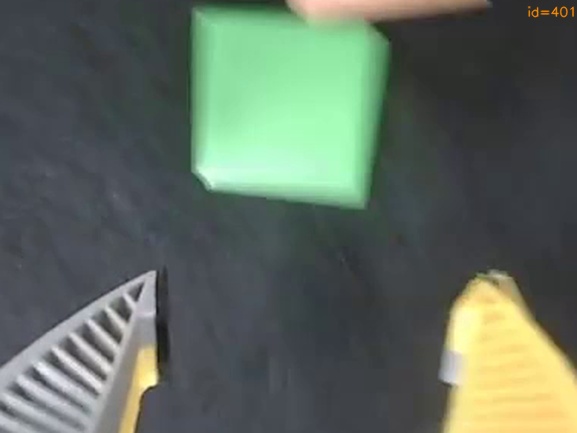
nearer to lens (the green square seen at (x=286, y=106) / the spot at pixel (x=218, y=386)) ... green square seen at (x=286, y=106)
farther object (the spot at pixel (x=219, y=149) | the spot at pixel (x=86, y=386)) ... spot at pixel (x=219, y=149)
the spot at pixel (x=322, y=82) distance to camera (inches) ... 5.2
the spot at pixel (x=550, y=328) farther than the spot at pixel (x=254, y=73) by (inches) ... 1.6
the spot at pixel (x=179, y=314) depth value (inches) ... 6.4
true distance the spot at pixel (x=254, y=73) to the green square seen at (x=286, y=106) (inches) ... 0.4
